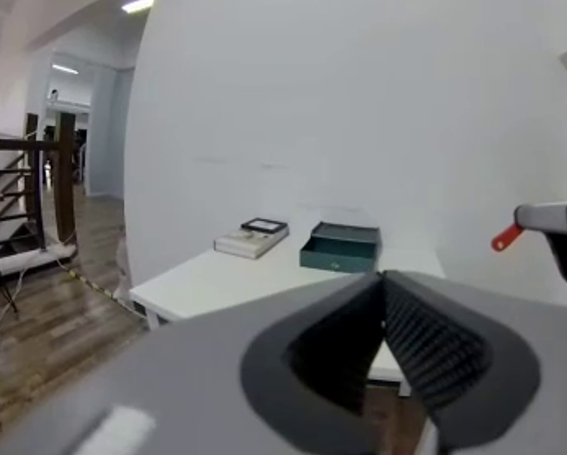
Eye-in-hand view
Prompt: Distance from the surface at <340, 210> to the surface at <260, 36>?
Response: Approximately 859 millimetres

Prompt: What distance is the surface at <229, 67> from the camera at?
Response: Approximately 1030 millimetres

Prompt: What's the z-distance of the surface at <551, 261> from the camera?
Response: Approximately 660 millimetres

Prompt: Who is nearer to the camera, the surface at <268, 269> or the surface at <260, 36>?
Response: The surface at <268, 269>

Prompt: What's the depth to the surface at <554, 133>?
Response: Approximately 524 millimetres

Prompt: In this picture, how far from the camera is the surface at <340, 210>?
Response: Approximately 976 millimetres

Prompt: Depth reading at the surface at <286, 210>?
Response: Approximately 1072 millimetres

